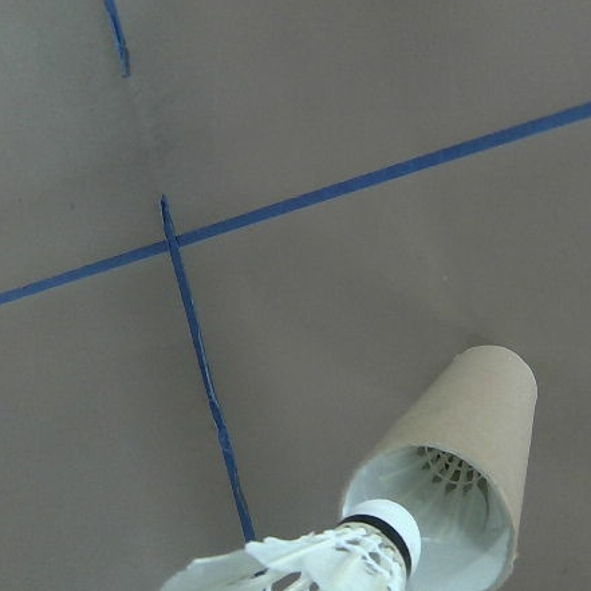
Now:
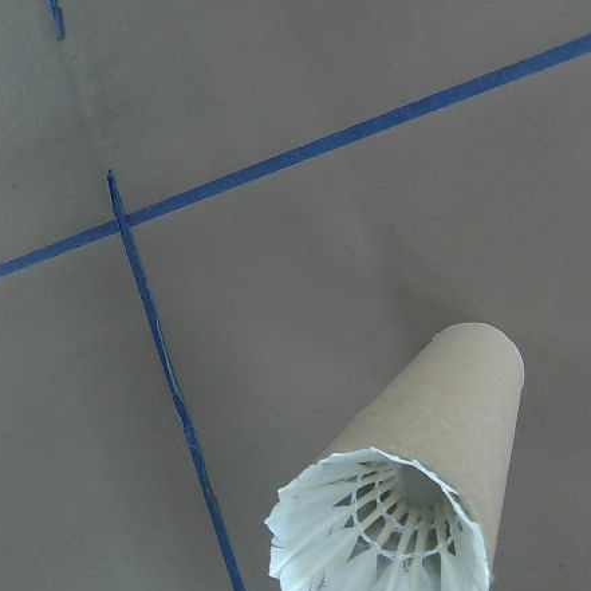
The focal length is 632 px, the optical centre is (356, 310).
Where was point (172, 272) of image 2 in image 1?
[216, 290]
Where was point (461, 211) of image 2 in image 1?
[485, 246]
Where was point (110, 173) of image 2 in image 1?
[163, 198]
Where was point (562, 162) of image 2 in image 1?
[577, 207]
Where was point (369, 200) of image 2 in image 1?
[401, 232]
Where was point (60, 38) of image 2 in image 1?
[125, 75]
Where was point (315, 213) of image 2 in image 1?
[352, 242]
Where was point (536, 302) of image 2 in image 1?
[550, 330]
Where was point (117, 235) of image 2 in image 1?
[166, 254]
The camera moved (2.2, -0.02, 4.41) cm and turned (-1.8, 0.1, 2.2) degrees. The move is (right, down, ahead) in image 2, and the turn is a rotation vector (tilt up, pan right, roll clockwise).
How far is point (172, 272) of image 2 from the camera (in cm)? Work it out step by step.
Match in image 1: (216, 290)
Lens distortion: small
Without the rotation = (216, 290) rotated by (1.8, -0.1, -2.2) degrees = (214, 276)
Parallax in x = 214 - 172 = 42 px
Pixels from centre = 214 - 356 = -142 px
Depth = (focal length · move right - pixels from centre · move ahead) / parallax = (632 · 2.2 - (-142) · 4.41) / 42 = (1390.4 - (-626.22)) / 42 = 2016.62 / 42 = 48.0 cm
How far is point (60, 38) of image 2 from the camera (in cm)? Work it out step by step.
Match in image 1: (125, 75)
Lens distortion: small
Without the rotation = (125, 75) rotated by (1.8, -0.1, -2.2) degrees = (112, 61)
Parallax in x = 112 - 60 = 52 px
Pixels from centre = 112 - 356 = -244 px
Depth = (focal length · move right - pixels from centre · move ahead) / parallax = (632 · 2.2 - (-244) · 4.41) / 52 = (1390.4 - (-1076.04)) / 52 = 2466.44 / 52 = 47.4 cm
